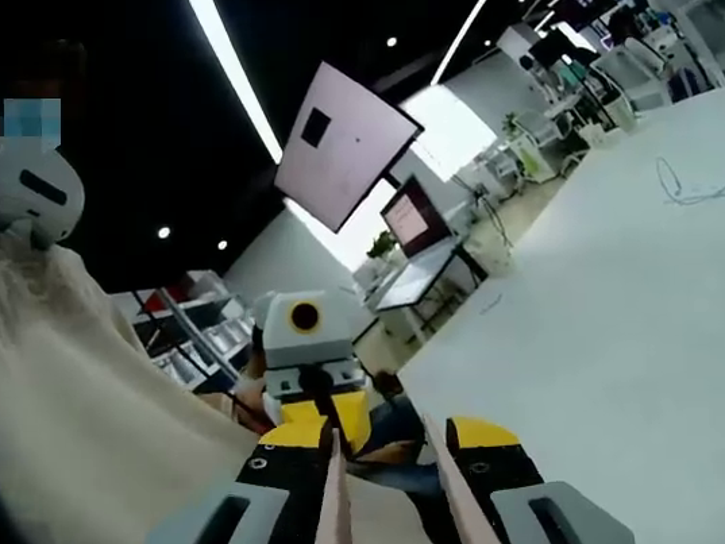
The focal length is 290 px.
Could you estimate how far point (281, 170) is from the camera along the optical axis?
1024 millimetres

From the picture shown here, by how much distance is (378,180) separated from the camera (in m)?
0.845

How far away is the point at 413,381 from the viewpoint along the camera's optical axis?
0.587 m

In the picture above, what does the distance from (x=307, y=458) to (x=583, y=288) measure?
0.466 m

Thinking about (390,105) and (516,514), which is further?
(390,105)

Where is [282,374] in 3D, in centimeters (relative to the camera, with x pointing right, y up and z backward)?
(-6.5, -8.1, -21.2)

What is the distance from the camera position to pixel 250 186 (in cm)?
362.8

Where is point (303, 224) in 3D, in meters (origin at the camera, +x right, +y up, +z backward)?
(-0.941, 0.746, -4.401)

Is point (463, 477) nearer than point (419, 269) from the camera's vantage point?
Yes

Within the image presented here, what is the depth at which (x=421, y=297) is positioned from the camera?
0.742m

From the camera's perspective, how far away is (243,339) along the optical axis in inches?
94.43

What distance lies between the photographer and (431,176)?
4629 millimetres

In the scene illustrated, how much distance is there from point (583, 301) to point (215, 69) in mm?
2743

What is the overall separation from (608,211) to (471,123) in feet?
16.927

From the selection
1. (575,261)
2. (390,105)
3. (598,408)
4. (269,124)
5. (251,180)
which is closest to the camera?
(598,408)

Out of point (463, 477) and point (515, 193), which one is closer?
point (463, 477)

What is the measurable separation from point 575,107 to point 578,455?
12.981ft

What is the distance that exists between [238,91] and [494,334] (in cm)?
221.9

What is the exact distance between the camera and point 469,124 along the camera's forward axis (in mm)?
4577

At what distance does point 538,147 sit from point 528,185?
3.274 feet

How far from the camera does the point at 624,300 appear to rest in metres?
0.260

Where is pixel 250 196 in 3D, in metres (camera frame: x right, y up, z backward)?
(-1.623, 1.091, -3.795)

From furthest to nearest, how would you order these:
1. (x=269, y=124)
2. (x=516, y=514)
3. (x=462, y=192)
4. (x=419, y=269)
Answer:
1. (x=462, y=192)
2. (x=269, y=124)
3. (x=419, y=269)
4. (x=516, y=514)
